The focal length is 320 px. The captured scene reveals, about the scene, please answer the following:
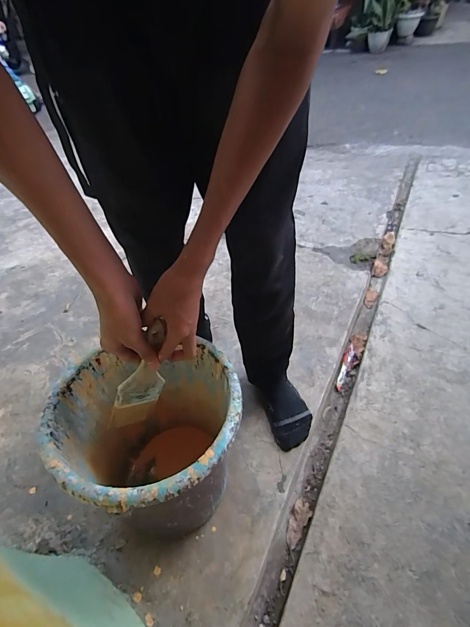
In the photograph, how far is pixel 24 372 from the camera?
89.9 centimetres

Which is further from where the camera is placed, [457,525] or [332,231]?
[332,231]

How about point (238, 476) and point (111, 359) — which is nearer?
point (111, 359)

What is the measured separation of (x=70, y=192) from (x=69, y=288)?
3.080ft

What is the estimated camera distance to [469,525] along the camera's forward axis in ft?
2.068

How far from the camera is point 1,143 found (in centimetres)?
29.8

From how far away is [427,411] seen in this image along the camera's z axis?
0.809 metres

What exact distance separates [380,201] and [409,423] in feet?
4.095

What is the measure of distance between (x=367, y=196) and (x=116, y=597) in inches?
73.08

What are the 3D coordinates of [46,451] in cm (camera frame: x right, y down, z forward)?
(-24.8, 18.2, 40.8)

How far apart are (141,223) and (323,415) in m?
0.678

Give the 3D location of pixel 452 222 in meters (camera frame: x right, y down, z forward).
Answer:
(0.957, -0.396, 1.445)

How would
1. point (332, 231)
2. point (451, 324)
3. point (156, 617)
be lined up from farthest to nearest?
1. point (332, 231)
2. point (451, 324)
3. point (156, 617)

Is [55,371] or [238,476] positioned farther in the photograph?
[55,371]

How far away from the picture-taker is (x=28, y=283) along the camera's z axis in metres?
1.239

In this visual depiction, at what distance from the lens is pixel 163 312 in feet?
1.299

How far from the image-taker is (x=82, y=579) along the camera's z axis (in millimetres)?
497

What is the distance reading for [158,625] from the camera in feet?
1.664

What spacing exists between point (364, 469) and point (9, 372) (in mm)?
982

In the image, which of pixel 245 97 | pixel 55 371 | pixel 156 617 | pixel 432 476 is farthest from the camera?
pixel 55 371

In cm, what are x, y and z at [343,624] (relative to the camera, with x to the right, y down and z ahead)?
(19.6, 56.3, 54.8)

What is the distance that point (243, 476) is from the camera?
2.239ft

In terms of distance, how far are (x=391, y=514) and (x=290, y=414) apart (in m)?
0.289
